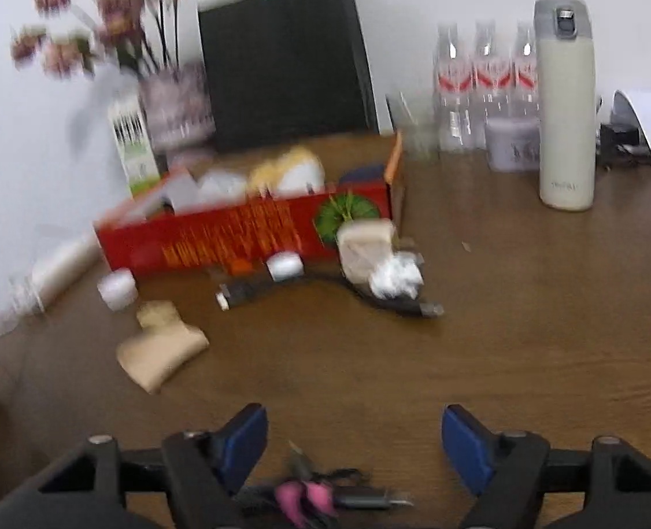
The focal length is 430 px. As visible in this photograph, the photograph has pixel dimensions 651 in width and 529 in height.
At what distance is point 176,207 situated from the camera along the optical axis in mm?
578

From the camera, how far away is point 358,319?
310 mm

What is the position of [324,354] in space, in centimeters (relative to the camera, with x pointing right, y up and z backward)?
(-0.1, -5.9, -28.2)

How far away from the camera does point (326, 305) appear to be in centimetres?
33.5

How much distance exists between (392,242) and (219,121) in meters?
0.473

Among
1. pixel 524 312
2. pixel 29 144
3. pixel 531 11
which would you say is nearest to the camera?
pixel 524 312

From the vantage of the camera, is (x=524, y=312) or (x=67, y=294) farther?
(x=67, y=294)

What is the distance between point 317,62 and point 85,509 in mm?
650

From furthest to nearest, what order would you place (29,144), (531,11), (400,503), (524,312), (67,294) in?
(29,144), (531,11), (67,294), (524,312), (400,503)

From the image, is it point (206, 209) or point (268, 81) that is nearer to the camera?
point (206, 209)

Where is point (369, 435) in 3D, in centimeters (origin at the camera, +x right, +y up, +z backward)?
(2.3, -9.0, -21.4)

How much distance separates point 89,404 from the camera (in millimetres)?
280

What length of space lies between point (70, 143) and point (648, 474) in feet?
3.737

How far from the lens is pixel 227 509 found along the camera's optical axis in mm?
62

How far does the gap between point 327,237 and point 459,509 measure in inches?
10.53

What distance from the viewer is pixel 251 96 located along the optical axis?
65.4 centimetres

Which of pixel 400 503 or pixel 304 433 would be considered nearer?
pixel 400 503

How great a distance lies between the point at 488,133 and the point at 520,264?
1.004ft

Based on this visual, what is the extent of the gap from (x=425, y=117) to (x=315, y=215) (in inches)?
14.64

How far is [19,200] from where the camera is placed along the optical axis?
39.90 inches

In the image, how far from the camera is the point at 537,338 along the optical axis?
0.826 feet

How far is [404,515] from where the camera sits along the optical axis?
0.548 ft

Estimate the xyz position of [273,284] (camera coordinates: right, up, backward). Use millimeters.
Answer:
(-46, -17, -373)
